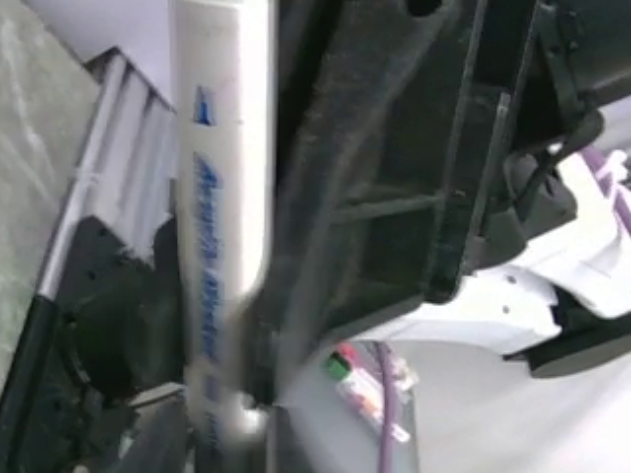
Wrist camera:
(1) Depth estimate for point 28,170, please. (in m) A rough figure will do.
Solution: Close to 0.49 m.
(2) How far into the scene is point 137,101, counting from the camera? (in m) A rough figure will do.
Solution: Around 0.65 m.
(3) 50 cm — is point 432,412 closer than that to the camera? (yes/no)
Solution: No.
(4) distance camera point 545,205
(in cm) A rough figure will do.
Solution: About 32 cm from the camera.
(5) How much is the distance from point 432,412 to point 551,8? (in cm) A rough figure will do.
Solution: 97 cm or so.
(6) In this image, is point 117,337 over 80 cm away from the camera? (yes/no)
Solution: No.
